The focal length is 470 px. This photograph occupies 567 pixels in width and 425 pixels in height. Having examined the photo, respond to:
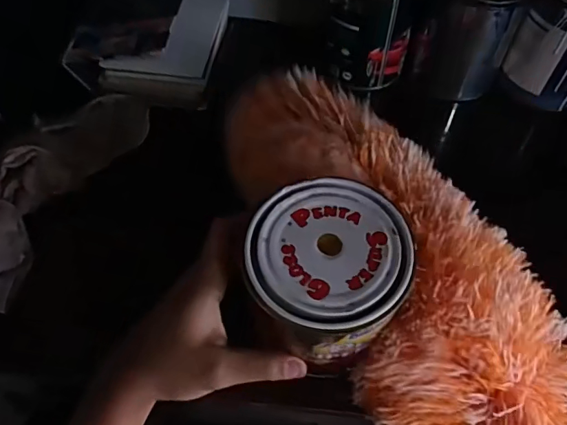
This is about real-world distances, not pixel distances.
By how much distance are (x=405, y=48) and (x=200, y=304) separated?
14.23 inches

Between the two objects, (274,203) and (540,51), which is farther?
(540,51)

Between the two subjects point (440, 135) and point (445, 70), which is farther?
point (440, 135)

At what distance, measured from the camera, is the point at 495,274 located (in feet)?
1.008

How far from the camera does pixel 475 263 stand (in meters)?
0.302

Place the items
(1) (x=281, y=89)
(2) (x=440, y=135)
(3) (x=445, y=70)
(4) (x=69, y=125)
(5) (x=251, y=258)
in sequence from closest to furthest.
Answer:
1. (5) (x=251, y=258)
2. (1) (x=281, y=89)
3. (4) (x=69, y=125)
4. (3) (x=445, y=70)
5. (2) (x=440, y=135)

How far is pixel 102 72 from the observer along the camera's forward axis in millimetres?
511

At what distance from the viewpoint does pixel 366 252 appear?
0.290 m

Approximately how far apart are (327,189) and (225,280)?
0.099m

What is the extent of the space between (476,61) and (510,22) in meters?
0.061

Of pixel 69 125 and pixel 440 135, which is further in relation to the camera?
pixel 440 135

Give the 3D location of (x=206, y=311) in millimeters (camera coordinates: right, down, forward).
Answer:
(-52, 69, 334)

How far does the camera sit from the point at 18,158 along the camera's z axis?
0.444m

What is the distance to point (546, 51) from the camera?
1.510 feet

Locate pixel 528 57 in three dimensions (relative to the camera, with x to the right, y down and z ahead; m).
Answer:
(0.269, -0.171, 0.481)

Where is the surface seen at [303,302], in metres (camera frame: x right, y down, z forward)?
(0.013, 0.052, 0.274)

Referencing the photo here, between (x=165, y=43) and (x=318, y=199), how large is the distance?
26.1 cm

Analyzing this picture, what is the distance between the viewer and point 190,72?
0.491 meters

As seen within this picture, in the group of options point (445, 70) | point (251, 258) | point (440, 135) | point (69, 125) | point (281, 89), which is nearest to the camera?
point (251, 258)

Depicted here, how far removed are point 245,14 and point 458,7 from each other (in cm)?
26.7

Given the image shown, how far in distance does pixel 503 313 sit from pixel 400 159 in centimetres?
13.9

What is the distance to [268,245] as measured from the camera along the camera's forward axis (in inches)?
11.60

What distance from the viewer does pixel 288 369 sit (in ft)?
1.052
